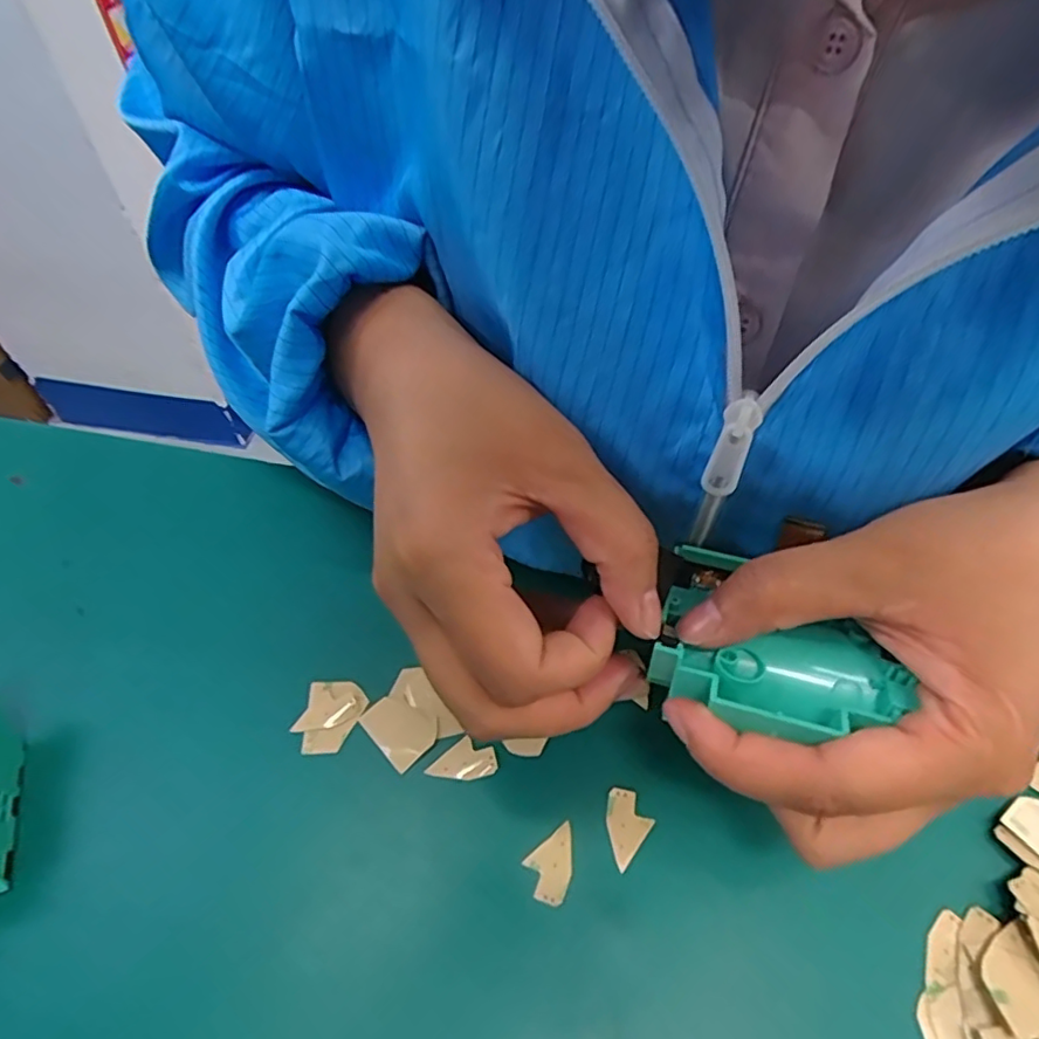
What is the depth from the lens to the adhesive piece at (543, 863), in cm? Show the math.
Opposite edges: (558, 827), (558, 906)
Actual span across the view ≈ 2.8 cm
Span in the image = 906 - 827 = 79 px
Focal length ≈ 660 px
Depth = focal length × actual span / span in the image = 660 × 2.8 / 79 = 23.4 cm
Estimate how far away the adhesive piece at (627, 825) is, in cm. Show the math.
Opposite edges: (610, 789), (629, 866)
Actual span across the view ≈ 2.9 cm
Span in the image = √((629 - 610)² + (866 - 789)²) = 79 px
Depth = focal length × actual span / span in the image = 660 × 2.9 / 79 = 24.2 cm
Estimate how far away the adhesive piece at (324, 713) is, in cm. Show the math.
Opposite edges: (345, 680), (311, 755)
Actual span across the view ≈ 3.3 cm
Span in the image = √((345 - 311)² + (755 - 680)²) = 82 px
Depth = focal length × actual span / span in the image = 660 × 3.3 / 82 = 26.6 cm
